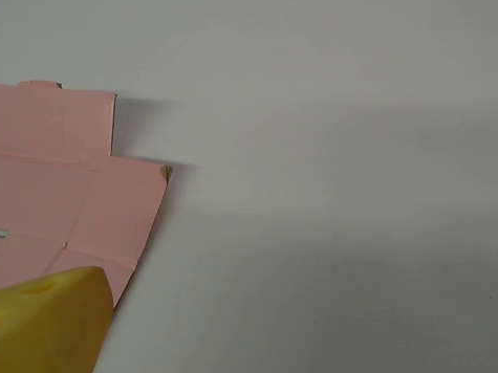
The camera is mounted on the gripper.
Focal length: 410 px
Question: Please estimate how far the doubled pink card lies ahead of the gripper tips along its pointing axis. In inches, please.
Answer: About 3.9 inches

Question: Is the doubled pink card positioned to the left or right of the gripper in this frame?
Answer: Left

